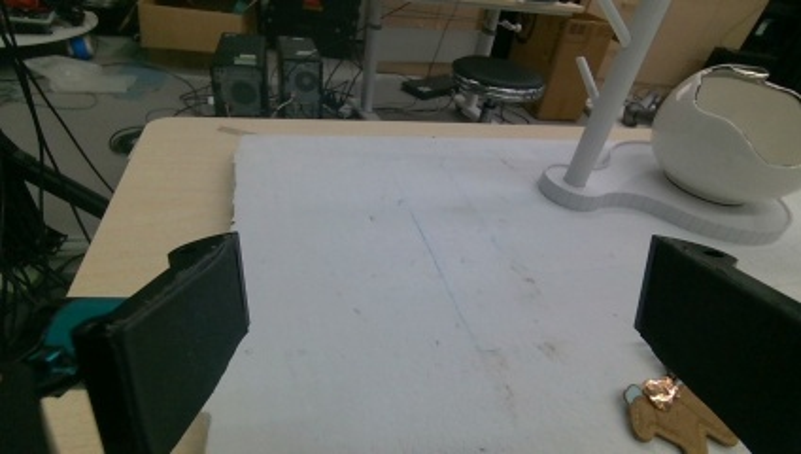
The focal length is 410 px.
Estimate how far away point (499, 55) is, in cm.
252.4
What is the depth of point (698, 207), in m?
0.368
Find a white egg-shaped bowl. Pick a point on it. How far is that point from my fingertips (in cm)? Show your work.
Where the fingertips would meet: at (437, 249), depth ≈ 11.2 cm
White egg-shaped bowl: at (696, 137), depth ≈ 34.9 cm
Ahead = object depth − fingertip depth = 34.9 − 11.2 = 23.7 cm
Right of the fingertips ≈ 24.5 cm
Down from the fingertips ≈ -8.3 cm
Total distance = √(ahead² + right² + down²) = √(23.7² + 24.5² + (-8.3)²) = 35.1 cm
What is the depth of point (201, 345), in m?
0.070
